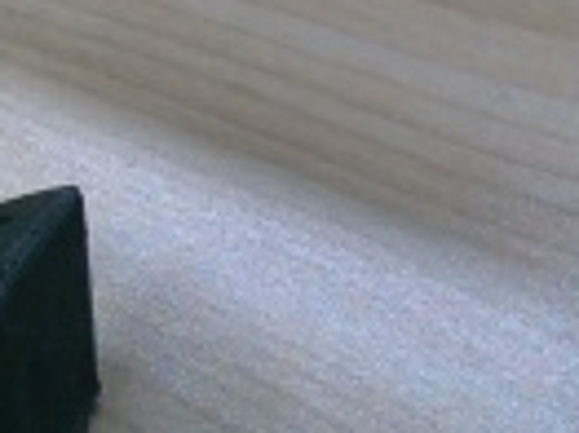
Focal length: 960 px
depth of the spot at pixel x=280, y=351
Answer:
Roughly 10.7 cm
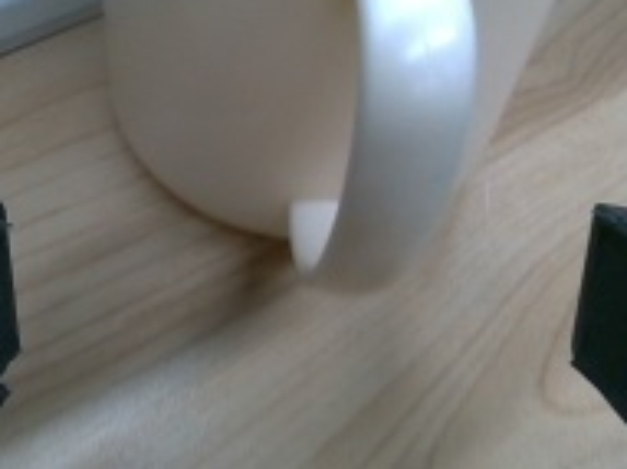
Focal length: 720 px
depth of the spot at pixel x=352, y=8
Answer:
Roughly 10.1 cm
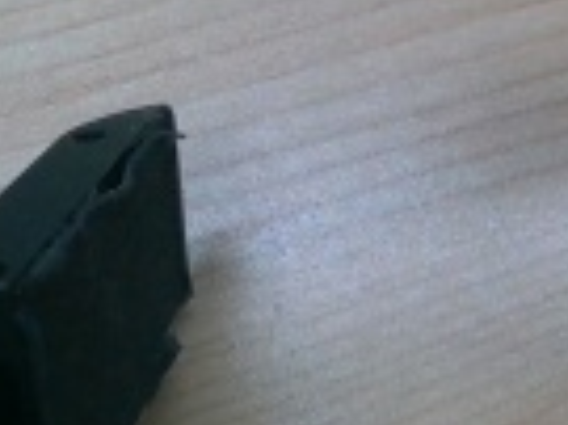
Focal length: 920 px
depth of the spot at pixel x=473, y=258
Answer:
Roughly 10.6 cm
